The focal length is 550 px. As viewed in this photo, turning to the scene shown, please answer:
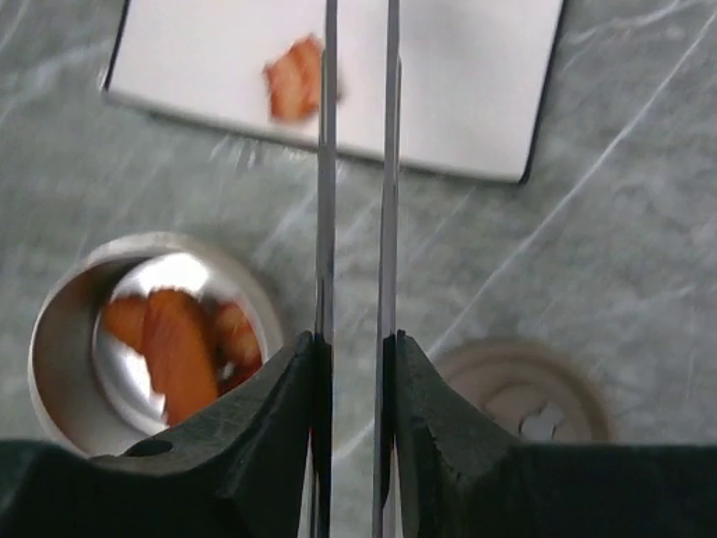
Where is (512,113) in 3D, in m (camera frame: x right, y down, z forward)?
(0.075, -0.076, 0.268)

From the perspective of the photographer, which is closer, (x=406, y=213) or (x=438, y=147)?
(x=438, y=147)

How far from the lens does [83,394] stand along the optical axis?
0.905 ft

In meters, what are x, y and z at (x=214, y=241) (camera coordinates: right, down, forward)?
(-0.078, -0.015, 0.299)

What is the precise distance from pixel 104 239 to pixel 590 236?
262 millimetres

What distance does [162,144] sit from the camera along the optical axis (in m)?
0.297

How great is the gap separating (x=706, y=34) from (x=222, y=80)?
0.823 ft

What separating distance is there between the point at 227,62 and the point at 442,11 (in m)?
0.110

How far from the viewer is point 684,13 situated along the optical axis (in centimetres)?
28.1

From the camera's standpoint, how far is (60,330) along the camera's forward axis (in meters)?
0.264

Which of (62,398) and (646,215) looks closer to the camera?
(62,398)

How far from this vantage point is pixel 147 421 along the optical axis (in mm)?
295

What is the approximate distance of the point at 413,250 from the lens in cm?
29.4

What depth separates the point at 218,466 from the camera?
6.6cm

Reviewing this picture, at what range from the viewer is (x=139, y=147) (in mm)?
298

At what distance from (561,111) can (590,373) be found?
5.56 inches

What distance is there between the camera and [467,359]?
28.3 cm

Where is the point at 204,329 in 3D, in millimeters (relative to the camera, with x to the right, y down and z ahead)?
(-72, 28, 260)

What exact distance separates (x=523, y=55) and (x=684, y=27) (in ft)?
0.300

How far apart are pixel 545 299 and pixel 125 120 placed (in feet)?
0.804

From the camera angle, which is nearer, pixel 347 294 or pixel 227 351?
pixel 227 351
